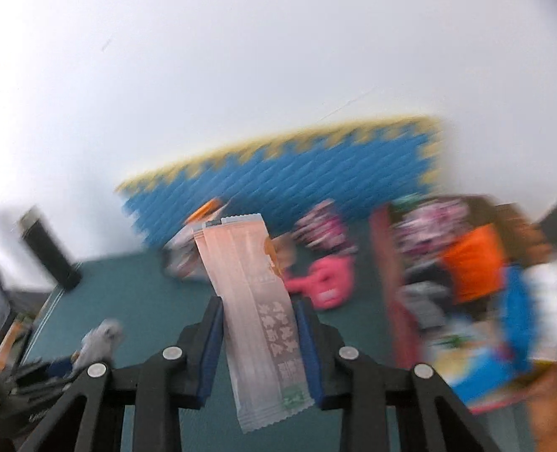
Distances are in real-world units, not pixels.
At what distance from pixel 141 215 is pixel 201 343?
459 millimetres

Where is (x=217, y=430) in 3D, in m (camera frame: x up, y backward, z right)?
(-0.186, -0.174, -0.052)

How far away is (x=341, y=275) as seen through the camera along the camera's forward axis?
264 millimetres

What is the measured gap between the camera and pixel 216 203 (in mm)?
387

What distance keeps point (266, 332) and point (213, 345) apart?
27 mm

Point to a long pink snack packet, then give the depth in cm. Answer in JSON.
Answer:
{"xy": [253, 309], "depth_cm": 10.7}

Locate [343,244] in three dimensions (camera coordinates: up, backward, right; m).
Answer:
(-0.022, -0.312, 0.081)

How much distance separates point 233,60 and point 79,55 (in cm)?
32.2

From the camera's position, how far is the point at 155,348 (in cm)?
26.2

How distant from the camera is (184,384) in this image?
0.06 metres

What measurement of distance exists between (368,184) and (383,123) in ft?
0.33

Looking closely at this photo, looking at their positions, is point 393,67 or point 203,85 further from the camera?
point 203,85

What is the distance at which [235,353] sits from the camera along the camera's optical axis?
0.10 metres

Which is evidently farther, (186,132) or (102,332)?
(186,132)

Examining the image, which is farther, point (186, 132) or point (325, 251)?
point (186, 132)

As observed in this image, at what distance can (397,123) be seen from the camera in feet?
1.10

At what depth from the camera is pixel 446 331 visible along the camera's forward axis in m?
0.16

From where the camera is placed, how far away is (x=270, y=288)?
11.3 cm
